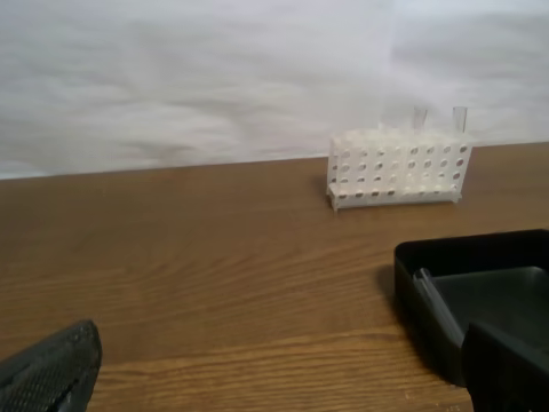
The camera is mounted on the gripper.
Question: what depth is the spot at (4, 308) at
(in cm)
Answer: 34.6 cm

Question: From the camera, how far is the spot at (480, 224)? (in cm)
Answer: 46.2 cm

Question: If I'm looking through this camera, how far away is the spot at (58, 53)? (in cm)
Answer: 51.5 cm

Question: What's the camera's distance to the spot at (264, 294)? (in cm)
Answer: 35.7 cm

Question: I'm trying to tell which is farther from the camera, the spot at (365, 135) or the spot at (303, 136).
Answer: The spot at (303, 136)

